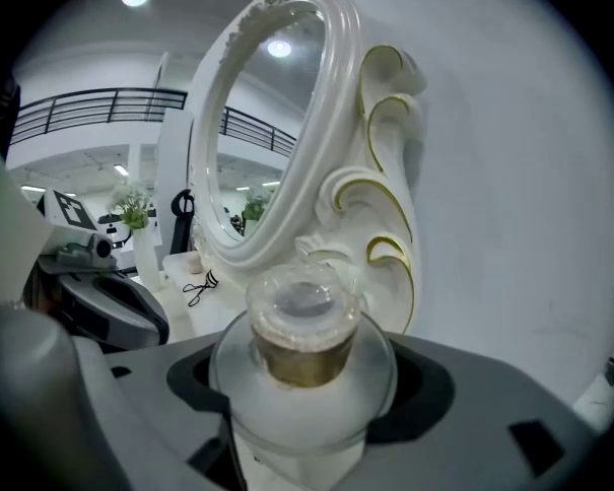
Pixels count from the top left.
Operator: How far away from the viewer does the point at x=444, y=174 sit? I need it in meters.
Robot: That's 0.098 meters.
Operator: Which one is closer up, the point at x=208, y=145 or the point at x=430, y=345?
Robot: The point at x=430, y=345 is closer.
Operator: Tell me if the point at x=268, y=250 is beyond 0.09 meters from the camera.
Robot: Yes
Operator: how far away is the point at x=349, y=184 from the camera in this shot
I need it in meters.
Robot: The depth is 0.118 meters.
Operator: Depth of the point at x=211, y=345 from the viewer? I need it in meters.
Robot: 0.066 meters from the camera.
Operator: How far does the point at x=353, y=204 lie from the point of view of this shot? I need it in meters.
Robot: 0.128 meters.
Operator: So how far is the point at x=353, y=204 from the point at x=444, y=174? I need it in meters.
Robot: ~0.085 meters
